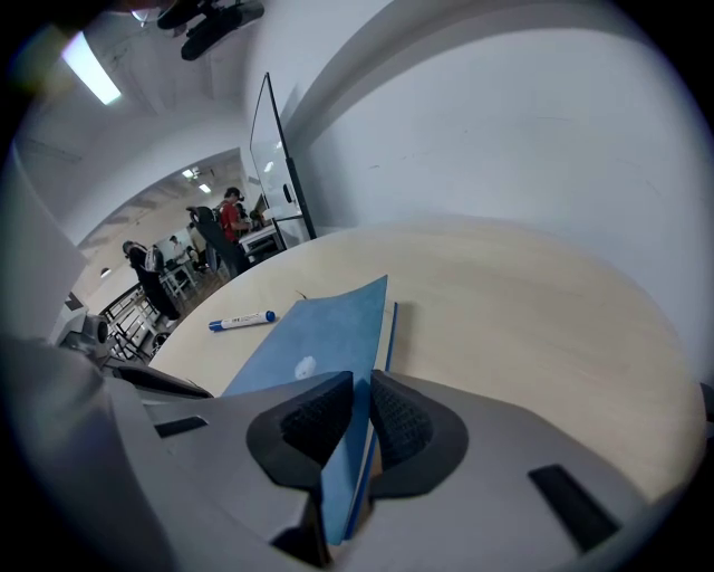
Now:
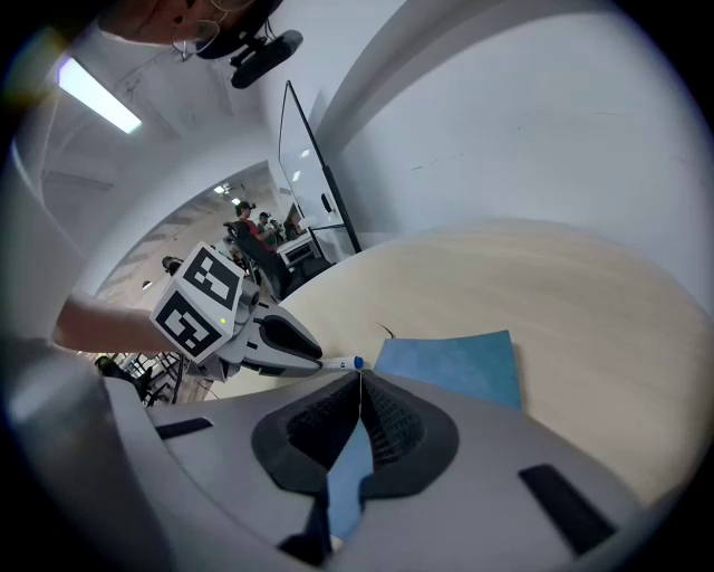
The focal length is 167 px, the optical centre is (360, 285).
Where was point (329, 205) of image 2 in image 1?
[290, 195]
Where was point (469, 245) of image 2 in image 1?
[403, 233]
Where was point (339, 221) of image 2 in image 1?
[298, 212]
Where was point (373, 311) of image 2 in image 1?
[299, 282]
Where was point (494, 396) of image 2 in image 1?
[366, 337]
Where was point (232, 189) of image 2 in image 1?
[201, 174]
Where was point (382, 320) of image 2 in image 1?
[303, 287]
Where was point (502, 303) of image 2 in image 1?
[408, 272]
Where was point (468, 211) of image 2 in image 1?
[416, 208]
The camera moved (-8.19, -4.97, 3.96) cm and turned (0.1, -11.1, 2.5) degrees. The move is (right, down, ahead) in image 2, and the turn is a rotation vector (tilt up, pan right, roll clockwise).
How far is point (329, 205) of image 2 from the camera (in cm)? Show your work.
In image 1: (290, 195)
Lens distortion: too large to triangulate
Depth: about 97.5 cm
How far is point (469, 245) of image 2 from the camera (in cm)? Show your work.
In image 1: (403, 233)
Lens distortion: too large to triangulate
Depth: about 39.6 cm
